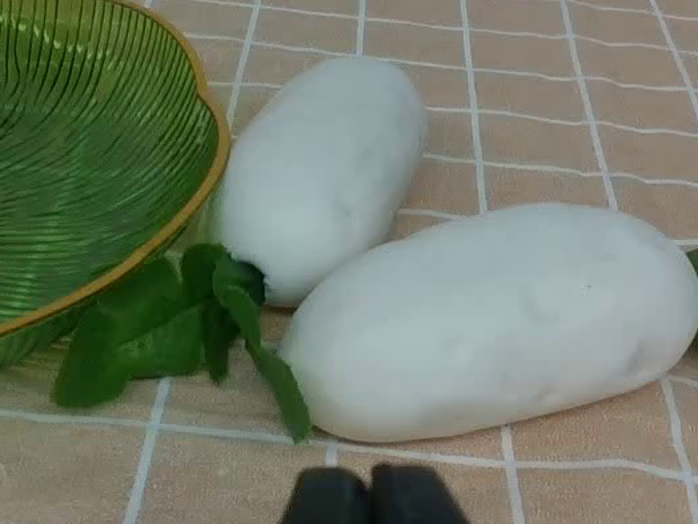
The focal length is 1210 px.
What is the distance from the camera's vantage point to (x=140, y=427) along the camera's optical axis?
0.30 meters

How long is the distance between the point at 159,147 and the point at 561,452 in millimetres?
159

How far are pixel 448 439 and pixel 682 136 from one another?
191mm

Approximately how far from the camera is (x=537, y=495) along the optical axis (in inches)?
11.89

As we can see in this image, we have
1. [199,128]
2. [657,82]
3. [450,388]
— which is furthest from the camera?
[657,82]

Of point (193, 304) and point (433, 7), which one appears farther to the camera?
point (433, 7)

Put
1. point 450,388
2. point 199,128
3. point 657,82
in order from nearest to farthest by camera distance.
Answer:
point 450,388
point 199,128
point 657,82

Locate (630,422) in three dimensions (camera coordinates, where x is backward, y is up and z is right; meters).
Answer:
(-0.326, -0.043, 0.075)

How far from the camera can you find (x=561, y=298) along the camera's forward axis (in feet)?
1.00

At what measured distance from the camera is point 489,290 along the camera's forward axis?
0.983ft

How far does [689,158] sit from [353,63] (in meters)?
0.14

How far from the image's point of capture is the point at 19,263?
0.35m

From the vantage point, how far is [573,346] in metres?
0.30

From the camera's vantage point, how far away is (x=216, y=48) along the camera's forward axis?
46.3 cm

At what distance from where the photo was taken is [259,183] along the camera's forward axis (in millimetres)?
332

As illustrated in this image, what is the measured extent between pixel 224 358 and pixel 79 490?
2.22 inches

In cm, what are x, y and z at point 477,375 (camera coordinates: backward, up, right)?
(-29.4, -2.7, 3.1)

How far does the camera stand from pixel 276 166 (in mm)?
334

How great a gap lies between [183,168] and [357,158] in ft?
0.19

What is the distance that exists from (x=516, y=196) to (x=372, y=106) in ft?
0.24

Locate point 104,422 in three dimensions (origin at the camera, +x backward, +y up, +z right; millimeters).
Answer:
(-303, -40, -61)

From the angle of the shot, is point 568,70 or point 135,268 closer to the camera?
point 135,268

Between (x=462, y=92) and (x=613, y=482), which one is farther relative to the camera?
(x=462, y=92)
